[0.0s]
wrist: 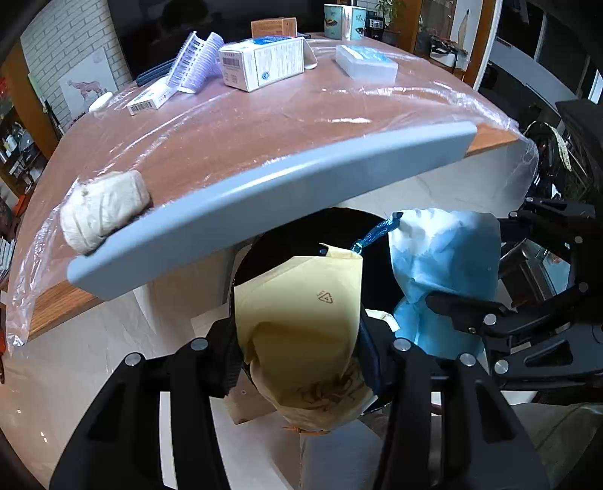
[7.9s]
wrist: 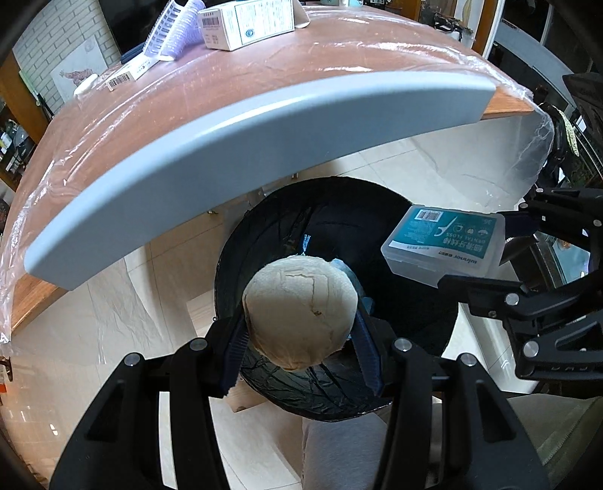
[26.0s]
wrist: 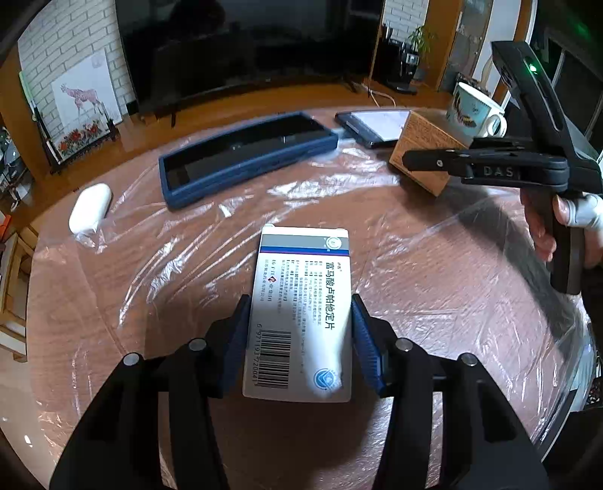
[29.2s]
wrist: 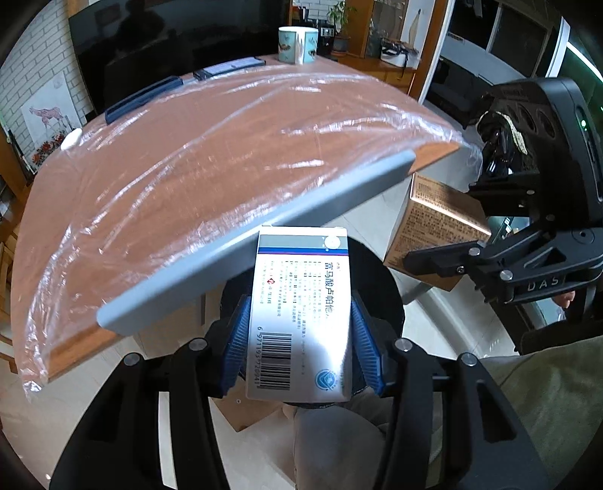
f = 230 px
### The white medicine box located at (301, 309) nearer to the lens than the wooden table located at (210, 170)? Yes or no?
yes

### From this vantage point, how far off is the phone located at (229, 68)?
338 millimeters

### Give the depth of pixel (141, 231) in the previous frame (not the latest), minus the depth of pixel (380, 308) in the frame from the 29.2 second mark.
-169 millimeters

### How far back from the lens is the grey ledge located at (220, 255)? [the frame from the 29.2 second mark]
133 millimeters

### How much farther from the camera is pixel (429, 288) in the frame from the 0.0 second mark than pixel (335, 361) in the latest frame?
23 millimeters

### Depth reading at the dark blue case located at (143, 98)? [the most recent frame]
270 millimeters

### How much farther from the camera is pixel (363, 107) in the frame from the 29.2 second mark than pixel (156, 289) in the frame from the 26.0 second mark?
146 millimeters

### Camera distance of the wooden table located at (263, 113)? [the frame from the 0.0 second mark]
159 millimeters

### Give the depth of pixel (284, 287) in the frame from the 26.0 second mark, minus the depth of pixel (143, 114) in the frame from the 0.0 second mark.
-72 millimeters

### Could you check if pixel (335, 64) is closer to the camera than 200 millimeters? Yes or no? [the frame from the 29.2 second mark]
no

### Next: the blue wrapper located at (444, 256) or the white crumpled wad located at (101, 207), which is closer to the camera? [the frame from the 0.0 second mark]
the white crumpled wad

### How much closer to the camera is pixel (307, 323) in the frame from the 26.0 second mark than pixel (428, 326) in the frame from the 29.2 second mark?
834 millimeters

